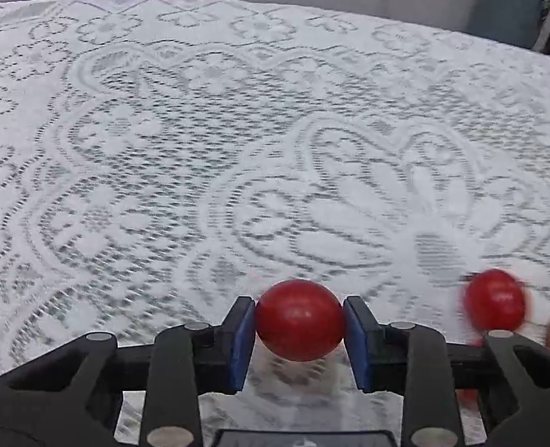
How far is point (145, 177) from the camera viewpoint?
0.239 meters

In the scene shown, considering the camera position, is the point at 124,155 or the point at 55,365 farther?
the point at 124,155

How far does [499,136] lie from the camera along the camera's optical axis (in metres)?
0.316

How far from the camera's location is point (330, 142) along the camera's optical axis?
278mm

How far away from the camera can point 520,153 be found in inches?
12.01

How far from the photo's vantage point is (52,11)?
1.213 feet

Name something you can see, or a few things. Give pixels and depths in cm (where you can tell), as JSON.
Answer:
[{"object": "white lace tablecloth", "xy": [181, 160]}, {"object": "round red fruit", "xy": [300, 310], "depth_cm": 14.3}]

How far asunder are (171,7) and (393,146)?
26.1 centimetres

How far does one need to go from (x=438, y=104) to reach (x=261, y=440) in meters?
0.324

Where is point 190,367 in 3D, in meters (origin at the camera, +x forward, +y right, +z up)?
(0.088, -0.017, -0.029)

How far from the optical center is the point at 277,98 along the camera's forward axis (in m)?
0.305

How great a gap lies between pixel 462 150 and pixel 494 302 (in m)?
0.143

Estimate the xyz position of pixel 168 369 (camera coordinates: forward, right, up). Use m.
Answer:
(0.086, -0.022, -0.030)

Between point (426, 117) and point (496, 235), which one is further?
point (426, 117)

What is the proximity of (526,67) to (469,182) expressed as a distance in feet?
0.837

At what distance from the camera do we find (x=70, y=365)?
89 millimetres

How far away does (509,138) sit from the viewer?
0.316 metres
